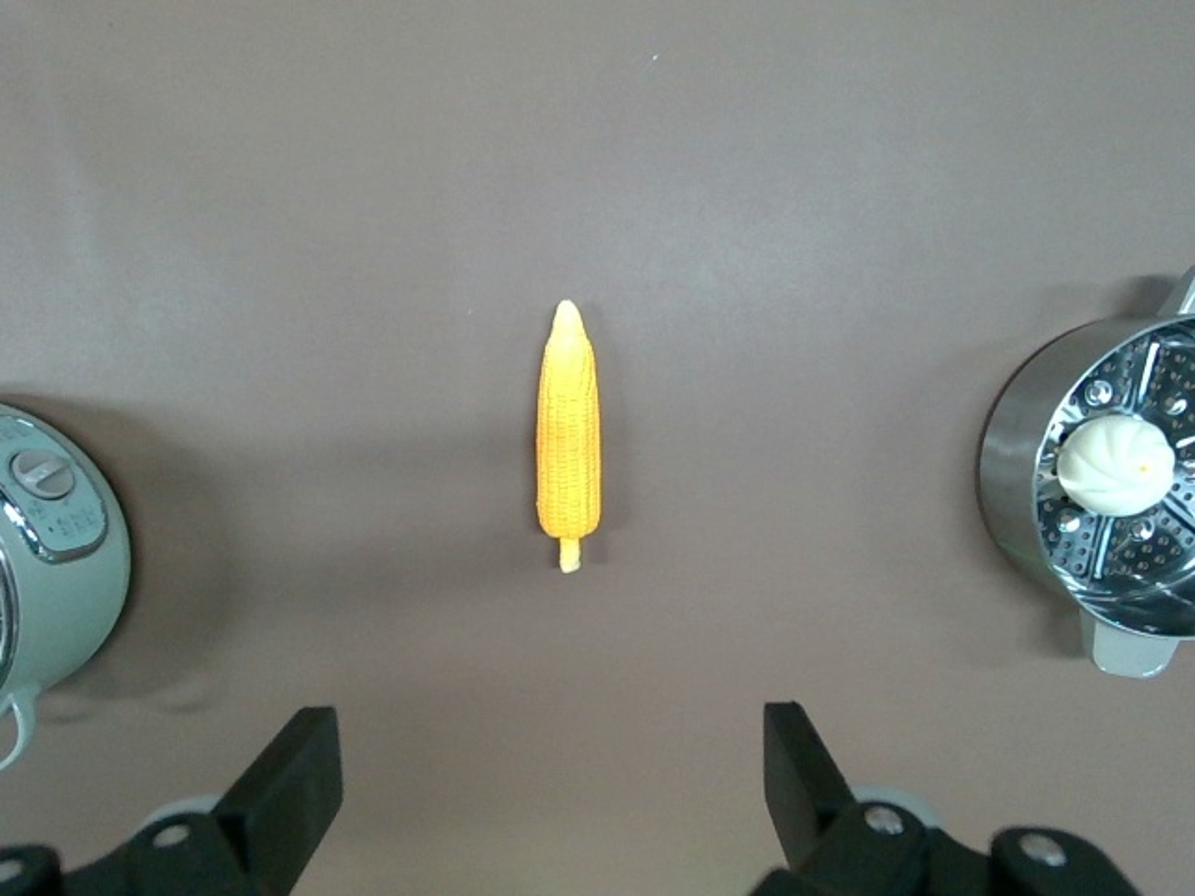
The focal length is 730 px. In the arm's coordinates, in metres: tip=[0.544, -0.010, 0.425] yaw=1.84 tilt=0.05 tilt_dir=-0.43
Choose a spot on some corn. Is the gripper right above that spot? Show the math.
Corn: pixel (570, 441)
Going straight down, the gripper lands at: (598, 452)
Error right in the image ≈ -0.020 m
Error up in the image ≈ 0.010 m
Image right, in the arm's axes = (cos(yaw), sin(yaw)) = (cos(1.84), sin(1.84)) = (-0.266, 0.964)
Image up, in the arm's axes = (-sin(yaw), cos(yaw)) = (-0.964, -0.266)
Move = error right × image right + error up × image up = -0.020 × (-0.266, 0.964) + 0.010 × (-0.964, -0.266) = (-0.004, -0.022) m
New position = tip + move = (0.544, -0.010) + (-0.004, -0.022) = (0.540, -0.032) m
Length of the move = √((-0.004)² + (-0.022)²) = 0.022 m
Lined up (within 0.02 m)? 0.022 ≥ 0.02, so no
